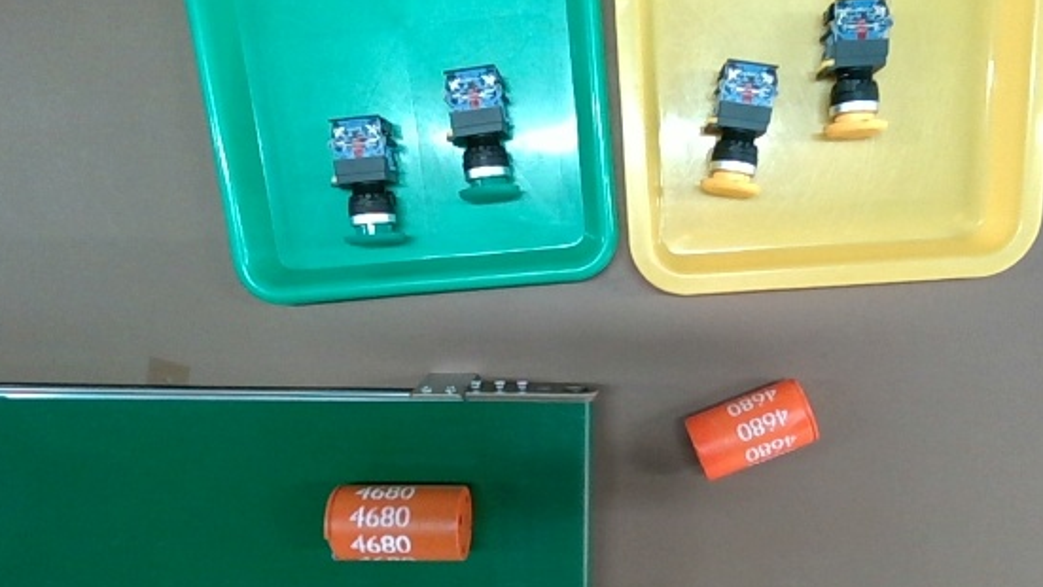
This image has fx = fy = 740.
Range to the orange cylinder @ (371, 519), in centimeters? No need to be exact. Approximately 44 centimeters.
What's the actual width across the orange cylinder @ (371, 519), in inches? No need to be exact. Approximately 2 inches.
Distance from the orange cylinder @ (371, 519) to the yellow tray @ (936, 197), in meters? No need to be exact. Approximately 0.42 meters.
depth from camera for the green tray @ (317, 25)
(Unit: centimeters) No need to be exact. Approximately 47 centimeters.
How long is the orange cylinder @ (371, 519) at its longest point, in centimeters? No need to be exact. Approximately 9 centimeters.
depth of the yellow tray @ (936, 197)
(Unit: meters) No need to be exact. Approximately 0.49 meters.
